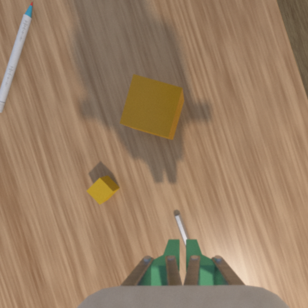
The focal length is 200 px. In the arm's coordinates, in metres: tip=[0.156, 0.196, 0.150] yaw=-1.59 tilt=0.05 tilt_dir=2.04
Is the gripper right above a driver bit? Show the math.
Driver bit: at (181, 228)
Spot straight below the gripper: (185, 221)
Error right in the image ≈ -0.004 m
Error up in the image ≈ -0.004 m
Image right, in the arm's axes = (cos(yaw), sin(yaw)) = (cos(-1.59), sin(-1.59)) = (-0.019, -1.000)
Image up, in the arm's axes = (-sin(yaw), cos(yaw)) = (1.000, -0.019)
Move = error right * image right + error up * image up = -0.004 * (-0.019, -1.000) + (-0.004) * (1.000, -0.019) = (-0.004, 0.004) m
Target = tip + move = (0.156, 0.196) + (-0.004, 0.004) = (0.152, 0.200) m
Distance to move = sqrt((-0.004)^2 + 0.004^2) = 0.006 m
Lined up (within 0.02 m)? 0.006 < 0.02, so yes
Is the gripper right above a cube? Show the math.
Cube: at (103, 189)
Spot straight below the gripper: (185, 221)
Error right in the image ≈ -0.089 m
Error up in the image ≈ 0.042 m
Image right, in the arm's axes = (cos(yaw), sin(yaw)) = (cos(-1.59), sin(-1.59)) = (-0.019, -1.000)
Image up, in the arm's axes = (-sin(yaw), cos(yaw)) = (1.000, -0.019)
Move = error right * image right + error up * image up = -0.089 * (-0.019, -1.000) + 0.042 * (1.000, -0.019) = (0.044, 0.088) m
Target = tip + move = (0.156, 0.196) + (0.044, 0.088) = (0.200, 0.284) m
Distance to move = sqrt(0.044^2 + 0.088^2) = 0.098 m
Lined up (within 0.02 m)? 0.098 >= 0.02, so no
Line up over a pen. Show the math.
Pen: at (13, 60)
Spot straight below the gripper: (185, 221)
Error right in the image ≈ -0.199 m
Error up in the image ≈ 0.191 m
Image right, in the arm's axes = (cos(yaw), sin(yaw)) = (cos(-1.59), sin(-1.59)) = (-0.019, -1.000)
Image up, in the arm's axes = (-sin(yaw), cos(yaw)) = (1.000, -0.019)
Move = error right * image right + error up * image up = -0.199 * (-0.019, -1.000) + 0.191 * (1.000, -0.019) = (0.195, 0.195) m
Target = tip + move = (0.156, 0.196) + (0.195, 0.195) = (0.351, 0.391) m
Distance to move = sqrt(0.195^2 + 0.195^2) = 0.276 m
Lined up before the move (within 0.02 m)? 0.276 >= 0.02, so no
